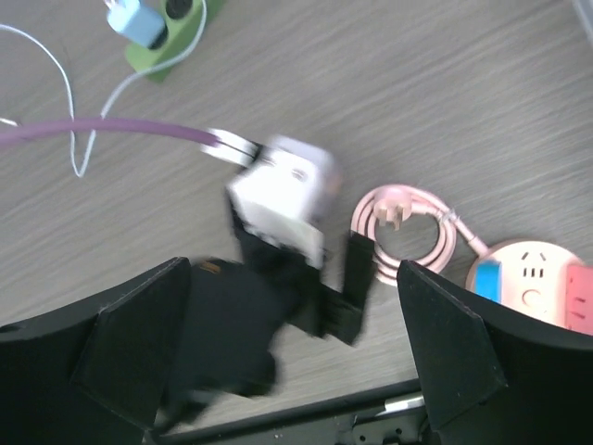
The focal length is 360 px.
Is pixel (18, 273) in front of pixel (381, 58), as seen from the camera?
nope
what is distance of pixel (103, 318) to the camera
8.4 cm
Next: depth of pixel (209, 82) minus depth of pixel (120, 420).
34.5 cm
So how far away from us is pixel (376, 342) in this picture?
38.6 cm
